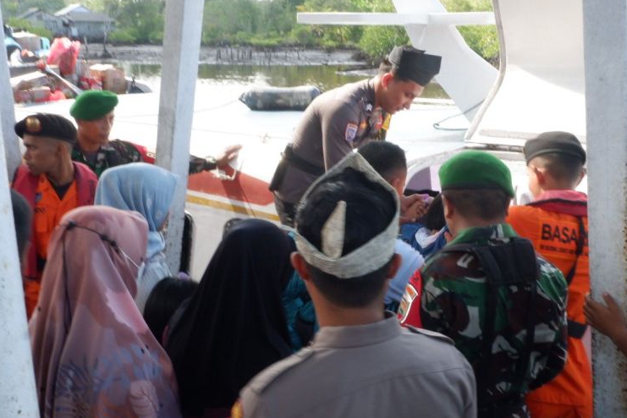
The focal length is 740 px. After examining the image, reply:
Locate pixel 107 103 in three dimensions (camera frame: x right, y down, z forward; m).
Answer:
(-1.20, -0.61, 4.29)

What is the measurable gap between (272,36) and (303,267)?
144 feet

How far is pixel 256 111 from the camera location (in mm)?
6906

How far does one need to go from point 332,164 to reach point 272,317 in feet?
6.33

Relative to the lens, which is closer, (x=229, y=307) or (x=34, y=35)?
(x=229, y=307)

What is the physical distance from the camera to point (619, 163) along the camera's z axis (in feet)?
7.21

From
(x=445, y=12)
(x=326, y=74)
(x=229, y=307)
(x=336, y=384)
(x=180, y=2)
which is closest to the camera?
(x=336, y=384)

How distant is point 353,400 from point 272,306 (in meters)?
0.77

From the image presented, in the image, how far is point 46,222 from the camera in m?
3.41

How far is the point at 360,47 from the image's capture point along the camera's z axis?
34995 mm

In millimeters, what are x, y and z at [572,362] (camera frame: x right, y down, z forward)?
(925, 548, 2624)

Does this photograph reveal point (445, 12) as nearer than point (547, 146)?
No

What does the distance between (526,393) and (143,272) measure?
1298mm

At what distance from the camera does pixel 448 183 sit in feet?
7.50

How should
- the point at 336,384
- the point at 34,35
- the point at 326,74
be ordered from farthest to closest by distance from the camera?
the point at 326,74, the point at 34,35, the point at 336,384

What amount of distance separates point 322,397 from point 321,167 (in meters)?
2.87

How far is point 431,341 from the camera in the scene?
1.51 meters

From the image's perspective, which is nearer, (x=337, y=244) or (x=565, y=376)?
(x=337, y=244)

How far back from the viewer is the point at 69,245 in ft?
6.66

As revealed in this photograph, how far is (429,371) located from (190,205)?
3.77 m

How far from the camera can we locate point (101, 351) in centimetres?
191

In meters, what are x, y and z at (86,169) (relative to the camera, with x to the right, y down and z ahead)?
(-1.13, -0.20, 3.69)

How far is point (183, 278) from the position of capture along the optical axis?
8.43 ft
